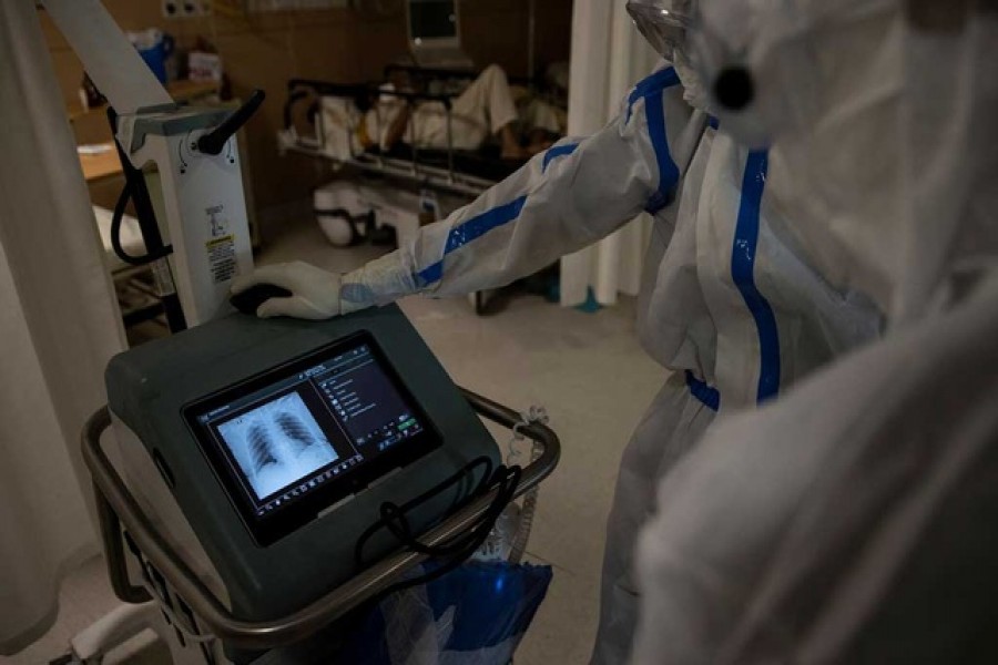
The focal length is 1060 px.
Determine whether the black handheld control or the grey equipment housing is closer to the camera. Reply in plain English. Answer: Between the grey equipment housing and the black handheld control, the nearer to the camera turns out to be the grey equipment housing.
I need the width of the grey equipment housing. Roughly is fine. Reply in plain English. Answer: For the grey equipment housing, the width is 0.5 meters.
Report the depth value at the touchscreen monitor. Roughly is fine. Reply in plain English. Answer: The touchscreen monitor lies at roughly 1.4 meters from the camera.
